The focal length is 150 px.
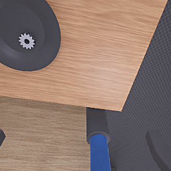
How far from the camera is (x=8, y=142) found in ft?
2.229

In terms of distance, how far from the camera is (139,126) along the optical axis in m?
1.470

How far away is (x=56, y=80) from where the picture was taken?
0.441 metres

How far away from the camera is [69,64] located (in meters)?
0.416

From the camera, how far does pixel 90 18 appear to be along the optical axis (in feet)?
1.177

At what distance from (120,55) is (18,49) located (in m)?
0.252

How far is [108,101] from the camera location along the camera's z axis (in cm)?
48.0

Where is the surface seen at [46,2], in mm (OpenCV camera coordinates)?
(-75, -158, 325)

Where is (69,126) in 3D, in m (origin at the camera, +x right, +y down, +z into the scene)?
(-0.085, 0.226, 0.817)

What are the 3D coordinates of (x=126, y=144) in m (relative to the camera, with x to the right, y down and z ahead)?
(0.463, 0.675, 1.628)

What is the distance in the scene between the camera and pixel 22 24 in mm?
364

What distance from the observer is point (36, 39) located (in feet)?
1.248

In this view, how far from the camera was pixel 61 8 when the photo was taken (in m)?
0.351
